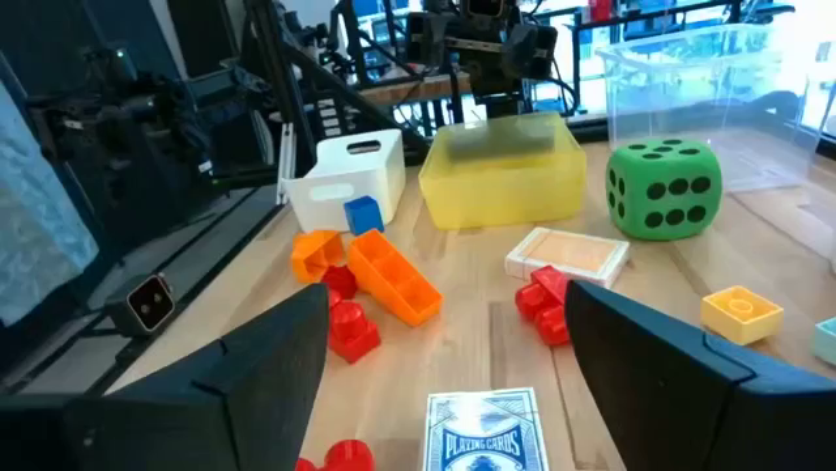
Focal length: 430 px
### If I exchange the positions of the blue block located at (363, 217) and the green die located at (662, 172), which way does the blue block located at (363, 217) travel in this photo, left or right?
right

### To bring the green die located at (662, 172) into the middle of the view after focusing on the blue block located at (363, 217), should I tell the operator to pan left or right?
right

